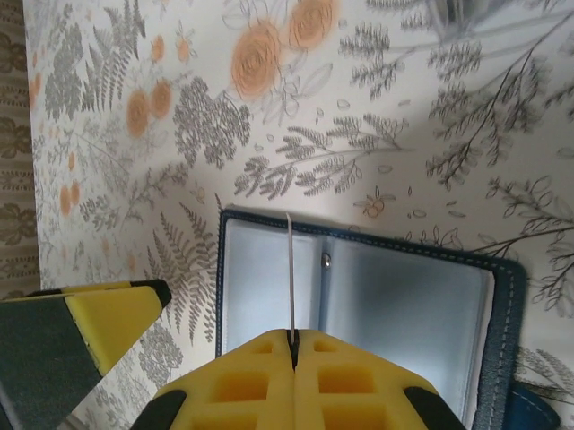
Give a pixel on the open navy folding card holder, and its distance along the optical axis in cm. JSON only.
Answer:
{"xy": [404, 304], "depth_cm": 14.0}

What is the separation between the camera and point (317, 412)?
56 millimetres

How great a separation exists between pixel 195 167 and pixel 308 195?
10.1cm

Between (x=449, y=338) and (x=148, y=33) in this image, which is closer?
(x=449, y=338)

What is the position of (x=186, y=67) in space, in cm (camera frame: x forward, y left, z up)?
(24.3, 7.2, 10.3)

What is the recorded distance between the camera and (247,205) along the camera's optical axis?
0.674 ft

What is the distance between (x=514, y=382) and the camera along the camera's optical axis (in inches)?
4.64

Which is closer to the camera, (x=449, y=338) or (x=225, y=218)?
(x=449, y=338)

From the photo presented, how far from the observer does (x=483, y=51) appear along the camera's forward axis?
121 millimetres

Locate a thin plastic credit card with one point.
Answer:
(291, 269)

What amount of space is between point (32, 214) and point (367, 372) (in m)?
0.68

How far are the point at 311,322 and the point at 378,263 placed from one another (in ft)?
0.15

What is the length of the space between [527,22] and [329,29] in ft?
0.27

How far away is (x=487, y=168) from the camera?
121 mm

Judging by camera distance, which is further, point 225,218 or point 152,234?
point 152,234

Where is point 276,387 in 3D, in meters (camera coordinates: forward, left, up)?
(0.064, 0.002, -0.032)

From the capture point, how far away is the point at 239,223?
21.1 centimetres

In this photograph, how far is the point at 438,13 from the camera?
0.13 meters

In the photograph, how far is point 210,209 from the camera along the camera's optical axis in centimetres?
23.0
